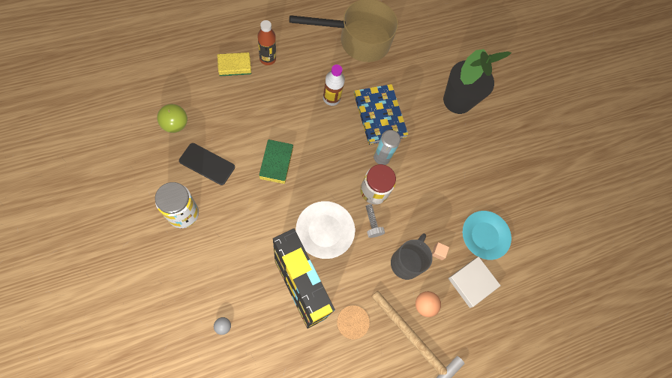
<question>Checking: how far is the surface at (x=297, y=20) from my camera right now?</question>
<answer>Roughly 1.40 m</answer>
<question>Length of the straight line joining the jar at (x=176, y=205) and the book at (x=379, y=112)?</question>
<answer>Roughly 0.66 m</answer>
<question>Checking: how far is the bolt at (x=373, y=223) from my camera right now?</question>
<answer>Roughly 1.31 m</answer>
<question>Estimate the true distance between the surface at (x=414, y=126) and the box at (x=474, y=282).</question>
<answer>Roughly 0.50 m</answer>
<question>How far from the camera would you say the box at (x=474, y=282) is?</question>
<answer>Roughly 1.28 m</answer>
